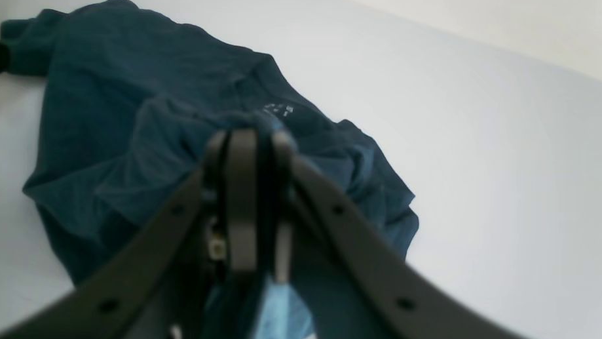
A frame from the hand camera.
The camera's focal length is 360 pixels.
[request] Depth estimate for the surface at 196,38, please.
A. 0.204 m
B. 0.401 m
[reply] B
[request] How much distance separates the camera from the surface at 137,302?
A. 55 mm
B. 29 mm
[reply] A
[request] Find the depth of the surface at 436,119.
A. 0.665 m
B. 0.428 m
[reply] B
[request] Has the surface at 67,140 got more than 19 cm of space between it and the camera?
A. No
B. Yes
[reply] B
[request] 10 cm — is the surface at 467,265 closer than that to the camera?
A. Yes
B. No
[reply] B
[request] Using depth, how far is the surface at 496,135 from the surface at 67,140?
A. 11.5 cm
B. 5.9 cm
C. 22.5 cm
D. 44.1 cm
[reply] D
